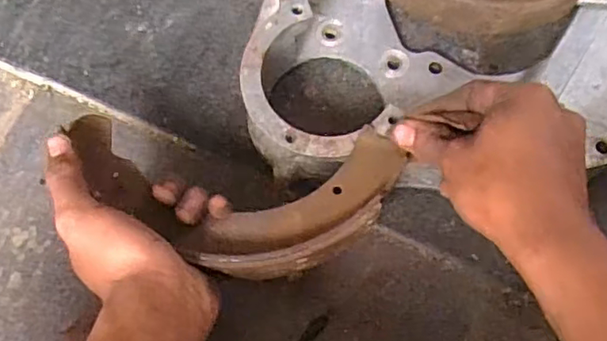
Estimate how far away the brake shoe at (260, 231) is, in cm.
37.8
